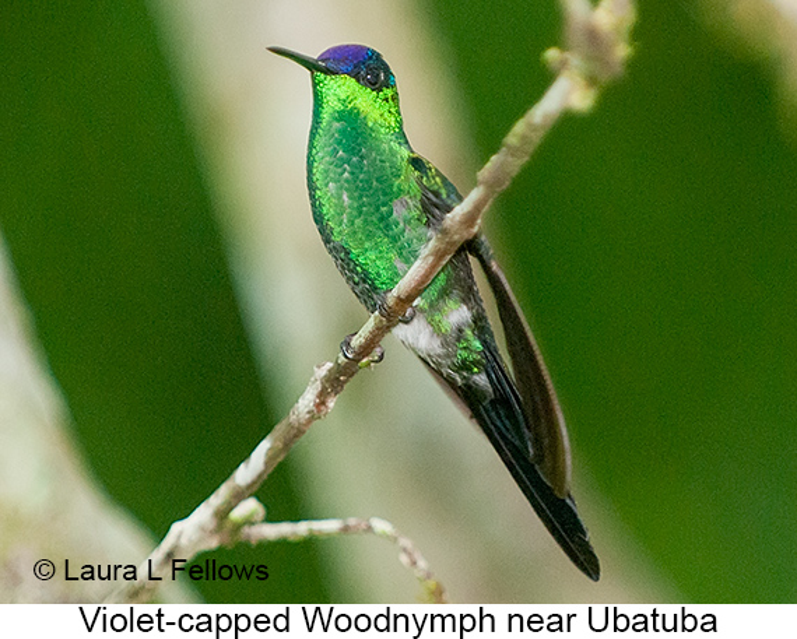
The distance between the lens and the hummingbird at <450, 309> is 21.6 centimetres.
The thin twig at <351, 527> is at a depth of 22.8 centimetres.
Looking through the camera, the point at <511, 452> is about 22.3 centimetres away.
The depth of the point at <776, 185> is 25.6 centimetres.
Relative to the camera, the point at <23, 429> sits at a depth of 23.4 centimetres.
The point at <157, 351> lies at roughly 26.1 centimetres from the camera.
